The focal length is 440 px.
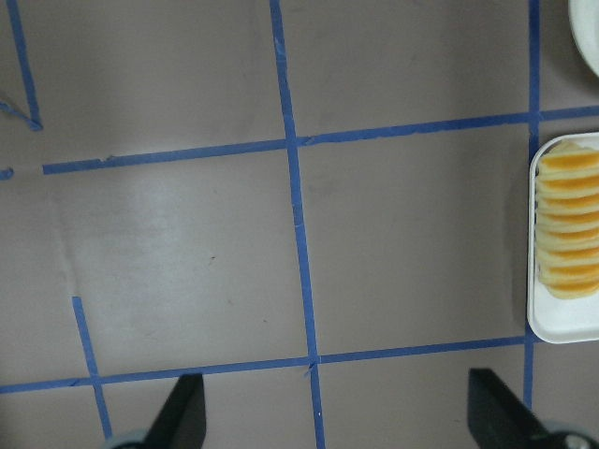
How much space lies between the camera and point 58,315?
471mm

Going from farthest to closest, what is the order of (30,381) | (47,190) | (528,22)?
(30,381) > (47,190) > (528,22)

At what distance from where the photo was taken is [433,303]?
0.467 meters

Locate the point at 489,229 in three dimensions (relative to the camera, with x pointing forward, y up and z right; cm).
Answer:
(44.8, -0.5, 19.4)

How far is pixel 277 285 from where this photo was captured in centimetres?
46.3

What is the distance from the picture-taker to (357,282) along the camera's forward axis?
1.516 feet

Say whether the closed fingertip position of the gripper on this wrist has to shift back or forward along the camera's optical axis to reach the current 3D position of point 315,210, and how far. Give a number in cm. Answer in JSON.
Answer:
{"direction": "forward", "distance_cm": 28.4}

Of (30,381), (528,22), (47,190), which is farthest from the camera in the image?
(30,381)

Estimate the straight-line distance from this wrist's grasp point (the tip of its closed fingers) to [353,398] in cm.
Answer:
36.4

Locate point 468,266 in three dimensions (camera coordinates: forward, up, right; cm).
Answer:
(45.7, -4.4, 17.5)

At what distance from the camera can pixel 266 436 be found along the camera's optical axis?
19.87 inches

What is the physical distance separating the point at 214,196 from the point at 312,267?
0.409 ft

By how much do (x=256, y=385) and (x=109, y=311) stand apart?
0.595 ft

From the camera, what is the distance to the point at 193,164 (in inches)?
17.07

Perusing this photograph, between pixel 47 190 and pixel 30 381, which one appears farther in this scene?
pixel 30 381

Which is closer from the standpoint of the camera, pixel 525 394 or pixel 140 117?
pixel 140 117

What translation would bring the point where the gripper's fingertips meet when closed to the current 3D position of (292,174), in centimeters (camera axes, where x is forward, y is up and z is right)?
(27.6, 10.8, -2.1)

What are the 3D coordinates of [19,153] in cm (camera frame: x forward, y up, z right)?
(43.1, 7.0, -28.1)

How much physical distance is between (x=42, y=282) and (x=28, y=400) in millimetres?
148

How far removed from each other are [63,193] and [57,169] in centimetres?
2.4

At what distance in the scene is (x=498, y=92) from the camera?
1.370ft

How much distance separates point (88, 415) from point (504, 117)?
0.554 metres

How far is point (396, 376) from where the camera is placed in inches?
19.16

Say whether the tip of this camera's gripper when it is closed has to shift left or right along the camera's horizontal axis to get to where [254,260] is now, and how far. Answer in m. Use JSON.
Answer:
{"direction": "left", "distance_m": 0.061}

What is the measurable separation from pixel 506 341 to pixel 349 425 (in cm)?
20.0

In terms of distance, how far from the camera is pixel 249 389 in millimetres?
491
